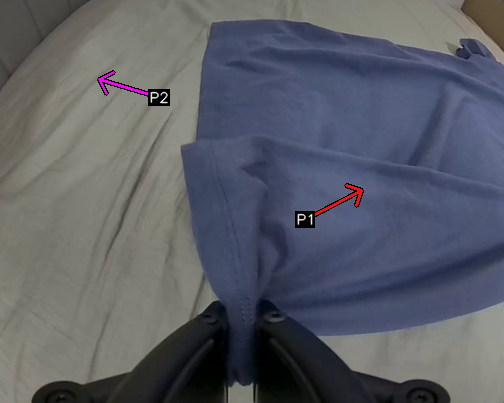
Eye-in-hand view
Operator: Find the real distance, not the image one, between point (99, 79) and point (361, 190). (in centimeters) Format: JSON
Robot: {"value_cm": 31.6}
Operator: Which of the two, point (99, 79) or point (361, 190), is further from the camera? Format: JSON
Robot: {"value": "point (99, 79)"}
